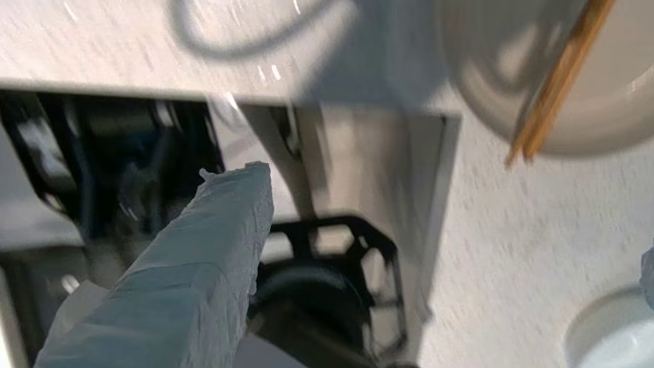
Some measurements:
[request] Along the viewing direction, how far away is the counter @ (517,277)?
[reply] around 42.7cm
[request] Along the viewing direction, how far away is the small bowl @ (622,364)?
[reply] around 45.1cm
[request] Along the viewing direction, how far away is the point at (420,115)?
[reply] around 37.9cm
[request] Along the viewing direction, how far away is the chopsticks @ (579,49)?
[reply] around 31.8cm
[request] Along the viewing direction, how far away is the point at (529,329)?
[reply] around 44.7cm
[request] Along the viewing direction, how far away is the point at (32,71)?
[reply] around 35.7cm
